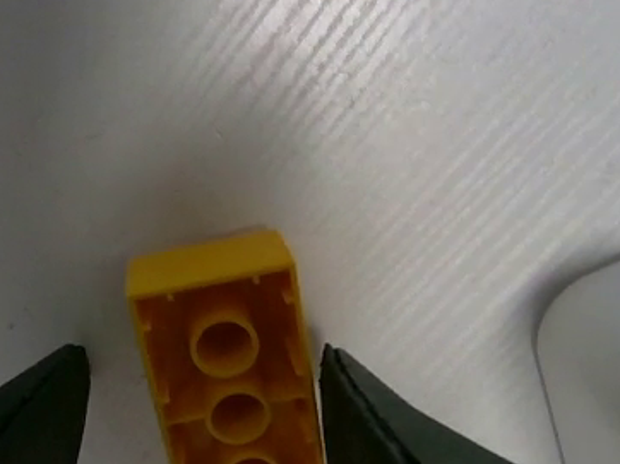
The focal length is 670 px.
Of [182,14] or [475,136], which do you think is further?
[475,136]

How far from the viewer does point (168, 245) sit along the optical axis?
0.138 meters

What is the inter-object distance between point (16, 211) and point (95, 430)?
0.180 ft

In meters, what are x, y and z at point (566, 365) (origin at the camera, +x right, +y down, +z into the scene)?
(0.056, 0.030, 0.154)

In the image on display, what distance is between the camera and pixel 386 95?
138 millimetres

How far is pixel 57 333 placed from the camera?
0.139 metres

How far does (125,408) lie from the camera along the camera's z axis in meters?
0.149

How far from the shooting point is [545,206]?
0.154m

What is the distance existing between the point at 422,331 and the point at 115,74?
8.8 centimetres

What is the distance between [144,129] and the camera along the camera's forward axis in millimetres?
130

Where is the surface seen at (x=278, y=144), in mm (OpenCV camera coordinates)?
(-7, -17, 137)

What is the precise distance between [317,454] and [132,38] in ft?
0.294

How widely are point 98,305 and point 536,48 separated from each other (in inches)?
4.09

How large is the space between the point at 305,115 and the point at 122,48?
0.123ft

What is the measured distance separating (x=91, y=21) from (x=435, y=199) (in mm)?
78

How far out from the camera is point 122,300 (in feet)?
0.460

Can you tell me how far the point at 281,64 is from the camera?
0.432ft

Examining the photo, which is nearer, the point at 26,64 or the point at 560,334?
the point at 26,64

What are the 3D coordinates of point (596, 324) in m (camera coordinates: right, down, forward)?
(0.059, 0.020, 0.146)

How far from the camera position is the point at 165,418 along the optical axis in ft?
0.411
